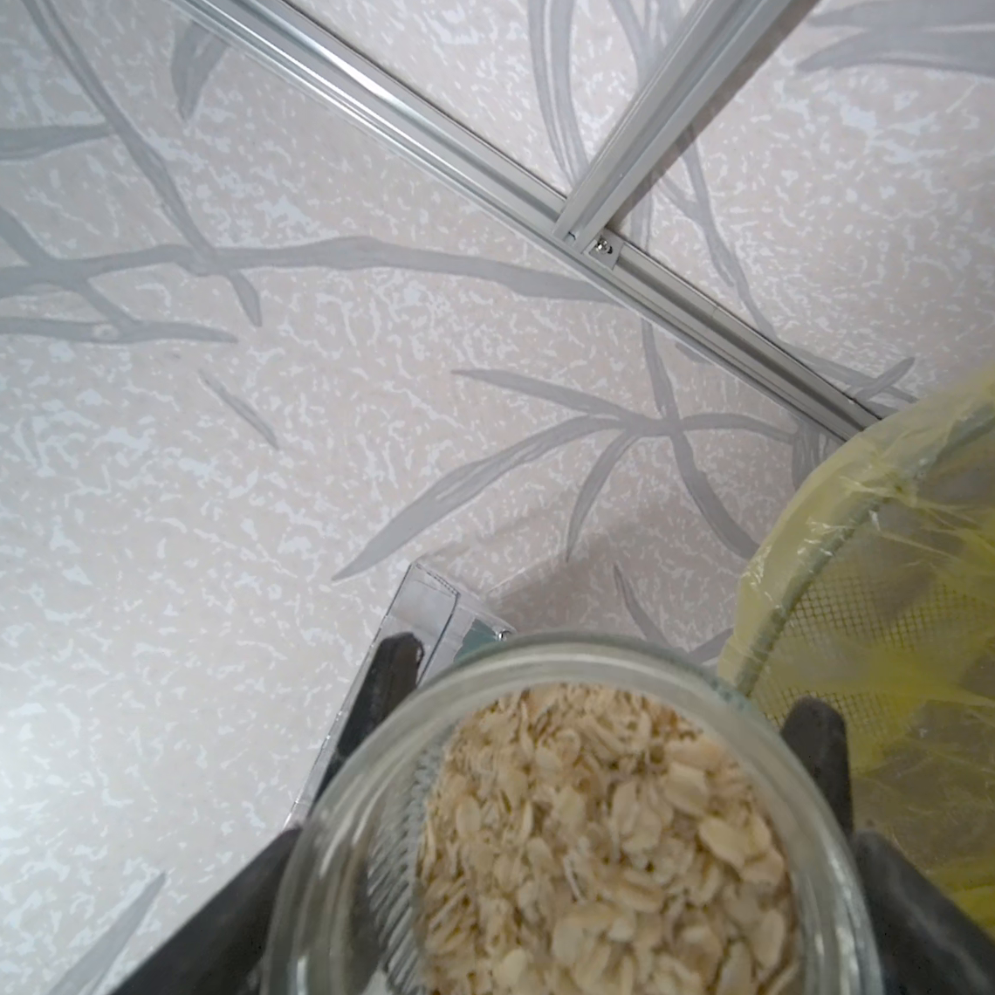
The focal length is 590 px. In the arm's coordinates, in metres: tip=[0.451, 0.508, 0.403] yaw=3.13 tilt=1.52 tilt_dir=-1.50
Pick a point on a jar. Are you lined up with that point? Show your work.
Jar: pixel (338, 968)
Spot straight below the gripper: (574, 855)
Error right in the image ≈ -0.013 m
Error up in the image ≈ -0.017 m
Image right, in the arm's axes = (cos(yaw), sin(yaw)) = (cos(3.13), sin(3.13)) = (-1.000, 0.012)
Image up, in the arm's axes = (-sin(yaw), cos(yaw)) = (-0.012, -1.000)
Move = error right * image right + error up * image up = -0.013 * (-1.000, 0.012) + (-0.017) * (-0.012, -1.000) = (0.013, 0.017) m
Goal = tip + move = (0.451, 0.508) + (0.013, 0.017) = (0.464, 0.525) m
Distance to move = sqrt(0.013^2 + 0.017^2) = 0.021 m
Lined up (within 0.02 m)? 0.021 >= 0.02, so no
